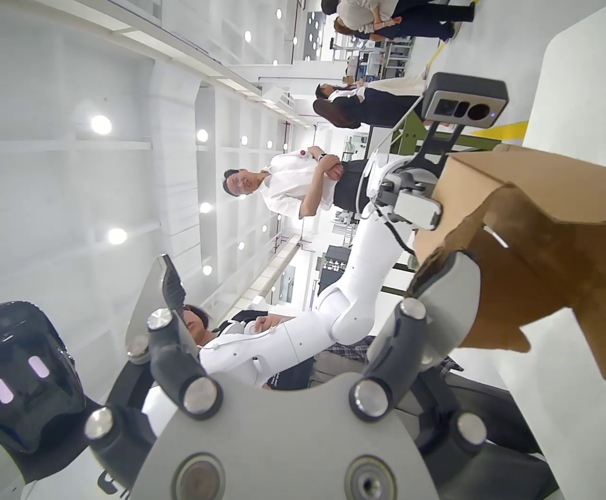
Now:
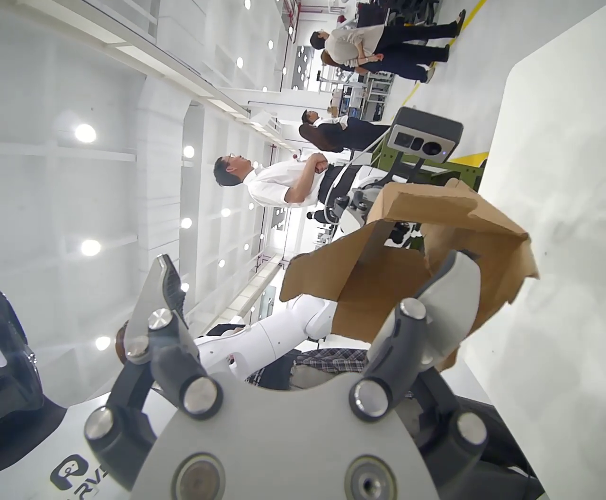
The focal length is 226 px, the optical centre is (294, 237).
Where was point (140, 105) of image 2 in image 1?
[151, 91]
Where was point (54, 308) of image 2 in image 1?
[89, 293]
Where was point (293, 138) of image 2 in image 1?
[307, 113]
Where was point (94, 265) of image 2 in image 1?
[122, 253]
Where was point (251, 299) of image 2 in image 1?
[271, 280]
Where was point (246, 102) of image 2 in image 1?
[257, 78]
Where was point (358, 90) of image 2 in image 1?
[375, 55]
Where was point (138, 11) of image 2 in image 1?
out of view
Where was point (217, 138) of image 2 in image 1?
[229, 119]
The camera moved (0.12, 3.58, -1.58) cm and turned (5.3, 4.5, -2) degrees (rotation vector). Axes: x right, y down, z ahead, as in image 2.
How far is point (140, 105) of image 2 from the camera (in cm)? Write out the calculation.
In image 1: (151, 91)
Lens distortion: too large to triangulate
Depth ≈ 409.0 cm
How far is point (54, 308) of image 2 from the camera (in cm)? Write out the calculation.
In image 1: (89, 293)
Lens distortion: too large to triangulate
Depth ≈ 322.1 cm
